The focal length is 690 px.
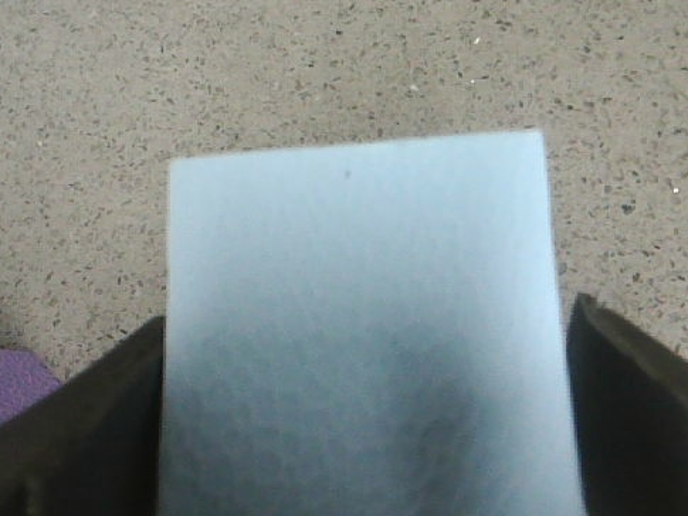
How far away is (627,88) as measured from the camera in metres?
0.221

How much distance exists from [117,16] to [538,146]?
0.239 metres

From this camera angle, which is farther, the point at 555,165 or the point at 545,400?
the point at 555,165

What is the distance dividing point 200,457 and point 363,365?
24 mm

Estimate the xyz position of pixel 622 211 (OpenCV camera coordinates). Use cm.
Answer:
(8.7, -1.4, 21.5)

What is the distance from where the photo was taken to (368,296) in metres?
0.091

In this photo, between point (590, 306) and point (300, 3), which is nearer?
point (590, 306)

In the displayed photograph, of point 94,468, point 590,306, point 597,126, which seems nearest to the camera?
point 94,468

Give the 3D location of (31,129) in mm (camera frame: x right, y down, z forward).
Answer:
(-125, -52, 283)

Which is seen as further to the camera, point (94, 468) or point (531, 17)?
point (531, 17)

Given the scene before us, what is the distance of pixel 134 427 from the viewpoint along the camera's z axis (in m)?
0.089

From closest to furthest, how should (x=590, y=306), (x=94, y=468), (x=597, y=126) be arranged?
(x=94, y=468)
(x=590, y=306)
(x=597, y=126)

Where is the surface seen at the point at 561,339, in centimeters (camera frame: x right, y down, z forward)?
(2.8, 1.0, 8.9)

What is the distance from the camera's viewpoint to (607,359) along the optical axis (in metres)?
0.097

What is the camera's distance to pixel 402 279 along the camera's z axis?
0.091 m

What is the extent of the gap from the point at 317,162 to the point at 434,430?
38 millimetres

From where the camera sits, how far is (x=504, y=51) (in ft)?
0.769

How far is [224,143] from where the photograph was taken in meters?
0.258

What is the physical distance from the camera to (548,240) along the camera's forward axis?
9.0 cm

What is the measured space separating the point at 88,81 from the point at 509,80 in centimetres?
16.6

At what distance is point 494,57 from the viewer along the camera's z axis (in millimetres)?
235

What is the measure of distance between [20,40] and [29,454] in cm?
26.6

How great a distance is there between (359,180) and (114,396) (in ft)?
0.132
